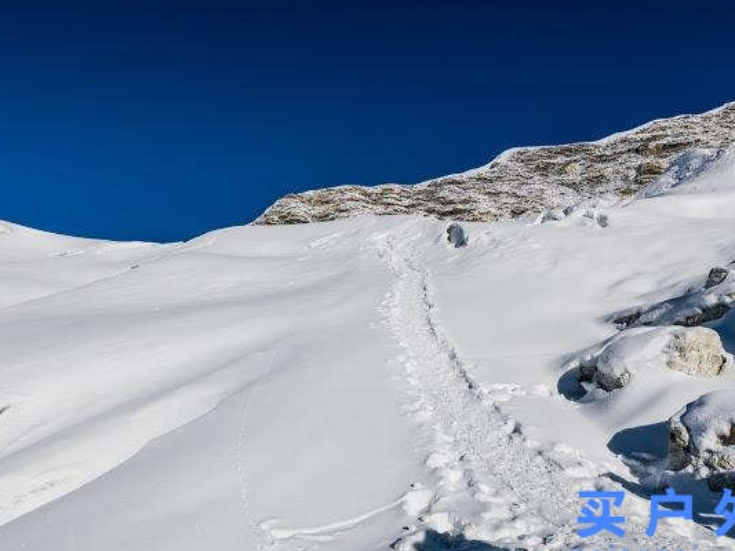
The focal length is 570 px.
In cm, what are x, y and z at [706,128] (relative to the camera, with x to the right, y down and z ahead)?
(3868, -1679, 6772)

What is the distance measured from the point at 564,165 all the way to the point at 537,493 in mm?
62679

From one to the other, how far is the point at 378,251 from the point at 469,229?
541cm

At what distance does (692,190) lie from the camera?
2703 cm

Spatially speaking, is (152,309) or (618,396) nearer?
(618,396)

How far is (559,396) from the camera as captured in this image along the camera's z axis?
10940 millimetres

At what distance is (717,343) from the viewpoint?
10272 mm

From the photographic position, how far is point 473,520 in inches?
260

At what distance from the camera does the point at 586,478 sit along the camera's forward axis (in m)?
7.69

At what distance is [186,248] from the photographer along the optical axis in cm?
3391

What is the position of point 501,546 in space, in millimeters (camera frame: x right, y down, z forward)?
(1378, 2805, 6005)

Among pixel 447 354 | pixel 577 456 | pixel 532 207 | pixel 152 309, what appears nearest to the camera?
pixel 577 456

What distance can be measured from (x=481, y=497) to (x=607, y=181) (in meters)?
53.6

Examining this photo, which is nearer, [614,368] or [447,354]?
[614,368]

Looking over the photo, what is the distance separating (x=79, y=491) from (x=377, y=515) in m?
4.67

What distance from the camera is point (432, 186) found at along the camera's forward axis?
211ft

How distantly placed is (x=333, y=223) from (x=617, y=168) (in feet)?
110

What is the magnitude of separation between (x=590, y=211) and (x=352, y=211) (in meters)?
28.3

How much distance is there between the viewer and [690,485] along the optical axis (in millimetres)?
7458

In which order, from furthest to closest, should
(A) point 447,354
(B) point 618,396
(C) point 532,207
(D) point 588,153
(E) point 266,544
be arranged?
(D) point 588,153
(C) point 532,207
(A) point 447,354
(B) point 618,396
(E) point 266,544

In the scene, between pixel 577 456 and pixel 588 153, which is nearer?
pixel 577 456

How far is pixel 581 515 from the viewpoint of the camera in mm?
6573

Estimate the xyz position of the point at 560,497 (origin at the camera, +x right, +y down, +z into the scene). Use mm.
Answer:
(2333, 2701, 7074)
